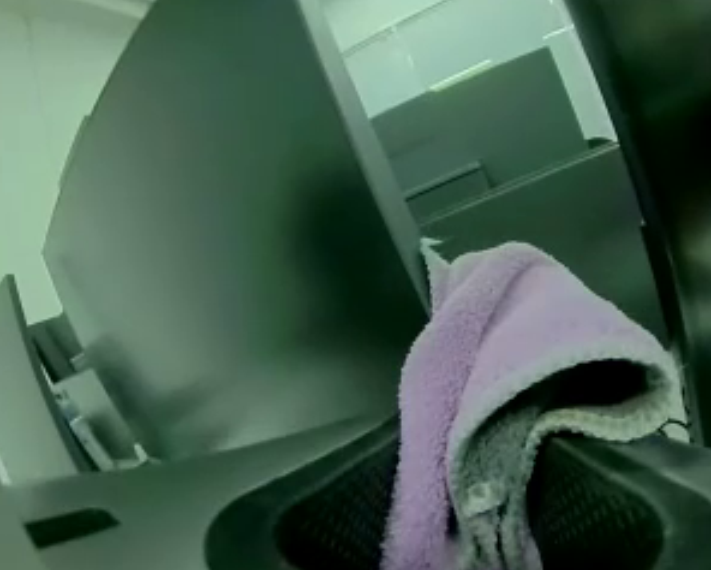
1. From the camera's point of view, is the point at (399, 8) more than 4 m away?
no
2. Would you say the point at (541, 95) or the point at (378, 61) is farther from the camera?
point at (378, 61)
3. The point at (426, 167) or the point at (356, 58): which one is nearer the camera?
point at (426, 167)
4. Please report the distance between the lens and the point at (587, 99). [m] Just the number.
1.98
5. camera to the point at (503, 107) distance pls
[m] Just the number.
0.50
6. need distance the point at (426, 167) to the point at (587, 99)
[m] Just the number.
2.31
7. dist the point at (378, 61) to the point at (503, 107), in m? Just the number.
2.47
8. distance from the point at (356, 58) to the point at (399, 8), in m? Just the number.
0.52
